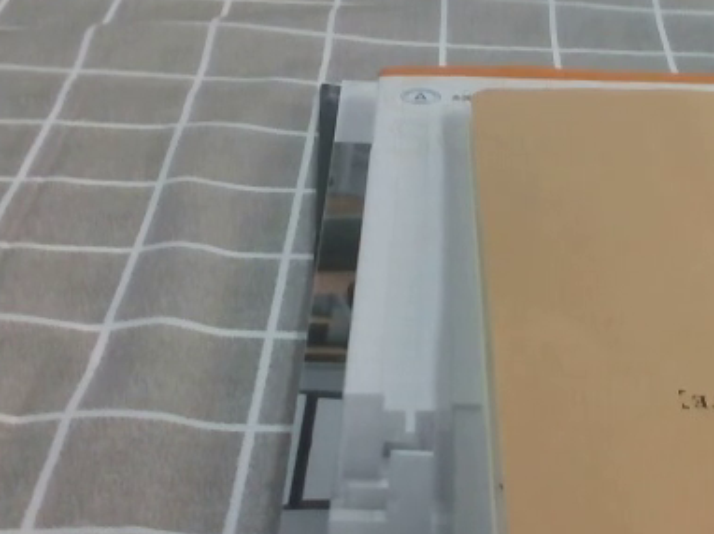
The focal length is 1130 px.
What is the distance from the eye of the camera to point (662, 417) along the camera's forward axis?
26.2cm

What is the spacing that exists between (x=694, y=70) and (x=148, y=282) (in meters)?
0.243

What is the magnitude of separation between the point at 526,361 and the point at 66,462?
0.403ft

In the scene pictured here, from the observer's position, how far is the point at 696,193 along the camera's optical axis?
33.8 centimetres

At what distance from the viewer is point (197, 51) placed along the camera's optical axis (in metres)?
0.480

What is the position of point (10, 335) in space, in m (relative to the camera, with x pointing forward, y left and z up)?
(0.341, 0.101, -0.020)

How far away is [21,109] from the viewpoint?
445 mm

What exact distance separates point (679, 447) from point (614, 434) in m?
0.015

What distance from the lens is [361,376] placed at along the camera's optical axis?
29.9 cm

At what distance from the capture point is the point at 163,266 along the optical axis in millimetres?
365

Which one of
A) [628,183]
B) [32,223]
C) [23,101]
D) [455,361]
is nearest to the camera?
[455,361]

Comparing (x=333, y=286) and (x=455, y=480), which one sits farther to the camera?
(x=333, y=286)

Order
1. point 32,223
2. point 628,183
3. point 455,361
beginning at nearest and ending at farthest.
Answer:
point 455,361 → point 628,183 → point 32,223

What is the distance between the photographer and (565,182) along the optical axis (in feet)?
1.131

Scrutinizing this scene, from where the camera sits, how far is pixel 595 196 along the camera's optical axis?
33.8 centimetres

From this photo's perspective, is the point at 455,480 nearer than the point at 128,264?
Yes

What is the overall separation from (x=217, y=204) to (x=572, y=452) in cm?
18.0

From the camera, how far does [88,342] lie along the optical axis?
13.29 inches

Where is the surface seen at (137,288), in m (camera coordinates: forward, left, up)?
(0.357, 0.068, -0.007)

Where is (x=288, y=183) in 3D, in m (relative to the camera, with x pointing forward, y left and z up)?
(0.402, 0.024, 0.029)
